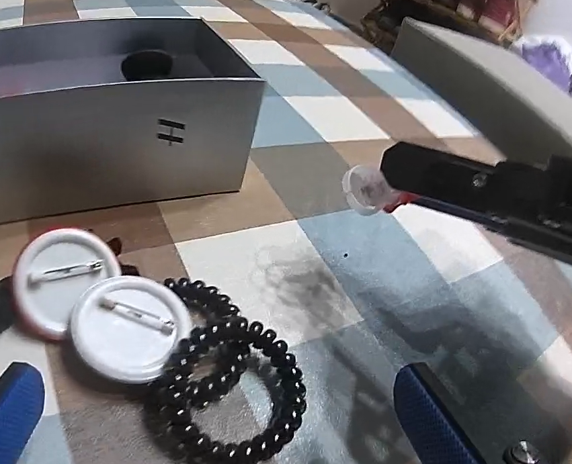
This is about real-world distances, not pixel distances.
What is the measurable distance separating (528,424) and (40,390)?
0.204 meters

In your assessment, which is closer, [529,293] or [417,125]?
[529,293]

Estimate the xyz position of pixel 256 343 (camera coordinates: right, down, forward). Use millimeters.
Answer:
(-10, 39, 140)

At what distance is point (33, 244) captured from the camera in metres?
0.125

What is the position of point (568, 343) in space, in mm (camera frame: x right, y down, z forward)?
(180, 65, 207)

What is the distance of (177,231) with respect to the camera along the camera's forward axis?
0.601 ft

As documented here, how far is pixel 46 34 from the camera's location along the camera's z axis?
0.608ft

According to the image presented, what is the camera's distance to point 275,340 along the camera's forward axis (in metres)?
0.143

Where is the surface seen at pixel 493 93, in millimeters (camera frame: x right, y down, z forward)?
(242, -157, 412)

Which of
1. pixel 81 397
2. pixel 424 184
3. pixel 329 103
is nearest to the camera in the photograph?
pixel 81 397

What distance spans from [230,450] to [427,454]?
0.060 meters

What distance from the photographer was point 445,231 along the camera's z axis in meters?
0.243

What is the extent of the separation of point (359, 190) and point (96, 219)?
0.117 m

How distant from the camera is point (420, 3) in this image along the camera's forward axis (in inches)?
58.26

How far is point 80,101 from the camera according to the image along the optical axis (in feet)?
0.452

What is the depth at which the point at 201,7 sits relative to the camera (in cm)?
45.5

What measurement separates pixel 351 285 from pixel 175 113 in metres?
0.108

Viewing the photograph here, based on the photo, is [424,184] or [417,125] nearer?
[424,184]

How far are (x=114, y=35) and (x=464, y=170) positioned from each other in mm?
199

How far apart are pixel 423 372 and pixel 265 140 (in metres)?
0.186

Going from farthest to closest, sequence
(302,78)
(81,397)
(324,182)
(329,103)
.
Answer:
(302,78), (329,103), (324,182), (81,397)

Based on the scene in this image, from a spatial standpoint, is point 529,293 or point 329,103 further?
point 329,103

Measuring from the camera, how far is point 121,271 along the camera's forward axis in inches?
5.87
